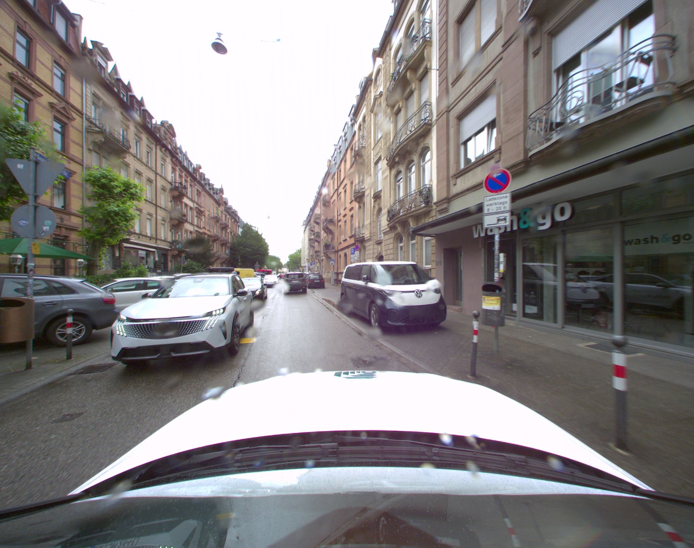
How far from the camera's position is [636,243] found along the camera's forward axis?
8471 millimetres

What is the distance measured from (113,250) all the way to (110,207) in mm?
9516

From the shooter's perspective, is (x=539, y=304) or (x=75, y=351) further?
(x=539, y=304)

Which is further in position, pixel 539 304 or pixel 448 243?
pixel 448 243

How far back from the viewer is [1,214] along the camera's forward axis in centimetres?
936

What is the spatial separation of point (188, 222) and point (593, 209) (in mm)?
44532

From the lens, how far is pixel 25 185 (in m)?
4.55

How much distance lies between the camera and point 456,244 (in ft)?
30.7

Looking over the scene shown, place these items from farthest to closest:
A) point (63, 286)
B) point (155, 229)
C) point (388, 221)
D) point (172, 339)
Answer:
point (155, 229) → point (388, 221) → point (63, 286) → point (172, 339)

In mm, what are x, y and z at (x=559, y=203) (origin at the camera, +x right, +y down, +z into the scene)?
(4679, -1544, 5860)

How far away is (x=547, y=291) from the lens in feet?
21.2

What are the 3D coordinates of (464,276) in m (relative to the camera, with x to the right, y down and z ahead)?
(3.89, 0.12, 8.93)

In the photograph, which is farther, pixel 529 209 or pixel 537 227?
pixel 529 209

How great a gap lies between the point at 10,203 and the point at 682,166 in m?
18.5

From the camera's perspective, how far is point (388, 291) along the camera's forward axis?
260 inches

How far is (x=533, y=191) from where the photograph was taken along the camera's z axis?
5300mm

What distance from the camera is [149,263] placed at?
2767cm

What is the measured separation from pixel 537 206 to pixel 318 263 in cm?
4578

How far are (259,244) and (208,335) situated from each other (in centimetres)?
6259

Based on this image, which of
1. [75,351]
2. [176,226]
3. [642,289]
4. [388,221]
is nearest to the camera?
[75,351]

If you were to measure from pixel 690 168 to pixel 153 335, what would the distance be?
8655mm

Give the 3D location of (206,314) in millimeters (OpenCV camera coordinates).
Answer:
(-2554, 732, 4551)

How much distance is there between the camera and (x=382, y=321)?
21.1 feet
